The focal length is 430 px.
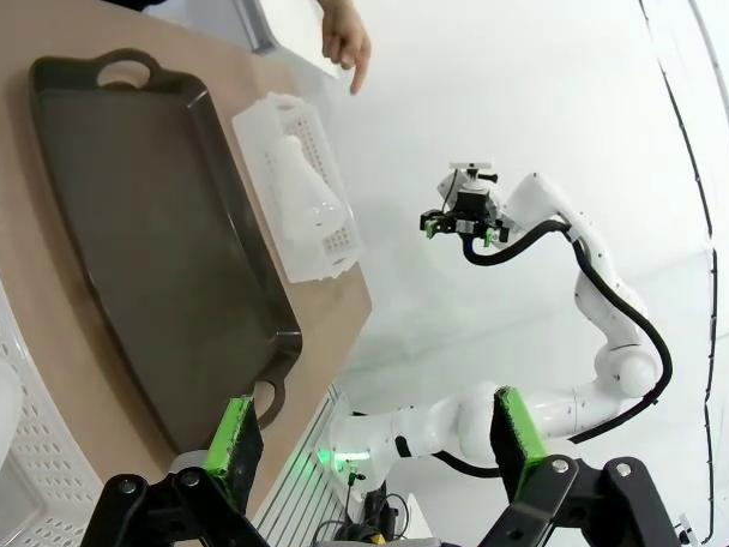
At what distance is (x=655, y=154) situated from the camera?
129.5 centimetres

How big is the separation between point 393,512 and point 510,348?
86.1 cm

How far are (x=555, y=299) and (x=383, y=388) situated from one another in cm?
86.2

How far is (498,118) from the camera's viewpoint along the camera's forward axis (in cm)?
144.0

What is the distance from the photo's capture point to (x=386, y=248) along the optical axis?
1.718 m

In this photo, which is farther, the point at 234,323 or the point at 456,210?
the point at 456,210

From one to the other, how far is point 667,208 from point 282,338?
149.3cm

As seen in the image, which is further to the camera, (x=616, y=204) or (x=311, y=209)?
(x=616, y=204)

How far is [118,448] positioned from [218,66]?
0.563 meters

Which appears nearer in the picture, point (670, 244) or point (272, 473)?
point (272, 473)

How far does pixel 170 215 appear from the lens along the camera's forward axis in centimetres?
42.3

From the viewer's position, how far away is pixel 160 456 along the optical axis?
32.0 cm

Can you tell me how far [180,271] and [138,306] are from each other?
75 mm

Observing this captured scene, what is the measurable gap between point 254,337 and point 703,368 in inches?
73.09

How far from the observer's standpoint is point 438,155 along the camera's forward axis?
1.545m

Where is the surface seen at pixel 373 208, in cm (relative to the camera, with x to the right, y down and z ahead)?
(3.5, -25.3, 166.9)

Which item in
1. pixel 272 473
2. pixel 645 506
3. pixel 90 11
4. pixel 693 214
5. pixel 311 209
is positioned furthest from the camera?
pixel 693 214

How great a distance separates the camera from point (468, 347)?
1.779 metres

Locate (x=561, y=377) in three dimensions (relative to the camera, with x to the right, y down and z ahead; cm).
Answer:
(84.5, 44.3, 169.8)

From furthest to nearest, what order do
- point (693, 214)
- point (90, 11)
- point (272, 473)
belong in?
1. point (693, 214)
2. point (272, 473)
3. point (90, 11)

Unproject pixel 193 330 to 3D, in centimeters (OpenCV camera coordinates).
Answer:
(-17.2, 5.7, 41.4)

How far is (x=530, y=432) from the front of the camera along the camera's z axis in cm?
10.7

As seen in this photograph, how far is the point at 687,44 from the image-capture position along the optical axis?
111.9cm
